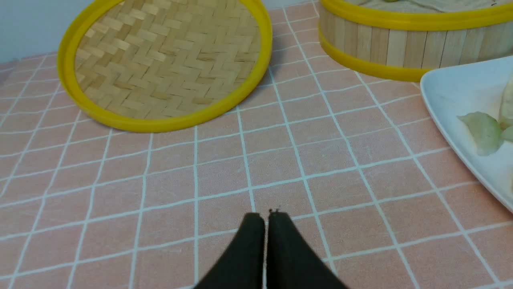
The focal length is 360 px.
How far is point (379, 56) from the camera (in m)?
0.391
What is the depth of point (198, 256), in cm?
26.9
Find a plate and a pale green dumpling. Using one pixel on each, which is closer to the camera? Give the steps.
Plate: pixel (462, 88), depth ≈ 34.7 cm
Pale green dumpling: pixel (481, 123), depth ≈ 30.5 cm
Compare the depths: 30.5 < 34.7
Answer: pale green dumpling
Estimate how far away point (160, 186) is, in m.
0.327
